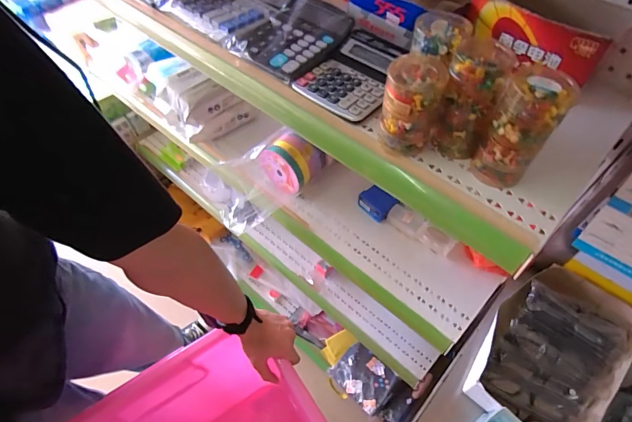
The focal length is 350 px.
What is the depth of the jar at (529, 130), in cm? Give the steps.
Opposite edges: (555, 70), (479, 178)
True span ≈ 13.4 cm
Span in the image = √((555 - 479)² + (178 - 70)²) = 132 px
Depth = focal length · true span / span in the image = 350 · 13.4 / 132 = 35.5 cm
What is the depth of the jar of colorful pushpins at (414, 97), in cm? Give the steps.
Opposite edges: (423, 54), (399, 153)
True span ≈ 11.4 cm
Span in the image = √((423 - 399)² + (153 - 54)²) = 102 px
Depth = focal length · true span / span in the image = 350 · 11.4 / 102 = 39.1 cm
